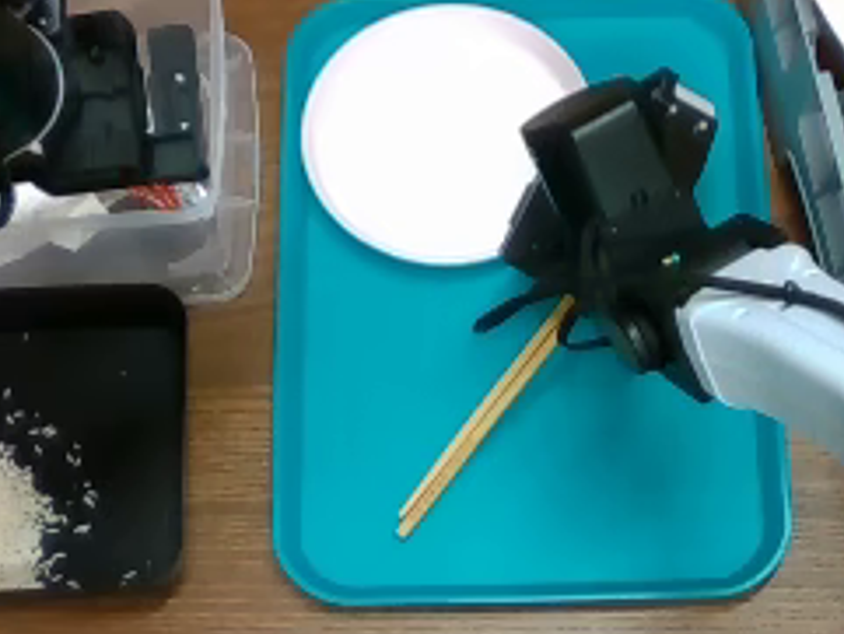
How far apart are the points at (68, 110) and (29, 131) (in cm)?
2.4
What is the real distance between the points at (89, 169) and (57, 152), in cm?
1.5
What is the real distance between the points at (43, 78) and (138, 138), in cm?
4.8
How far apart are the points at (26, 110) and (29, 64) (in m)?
0.018
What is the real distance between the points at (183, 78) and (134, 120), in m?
0.034
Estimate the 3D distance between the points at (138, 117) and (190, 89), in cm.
3.1
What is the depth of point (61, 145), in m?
0.647
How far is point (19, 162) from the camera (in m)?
0.640
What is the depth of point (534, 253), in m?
0.888
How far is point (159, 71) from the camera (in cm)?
67.1
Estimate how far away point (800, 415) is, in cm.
65.3
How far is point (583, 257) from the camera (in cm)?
84.7
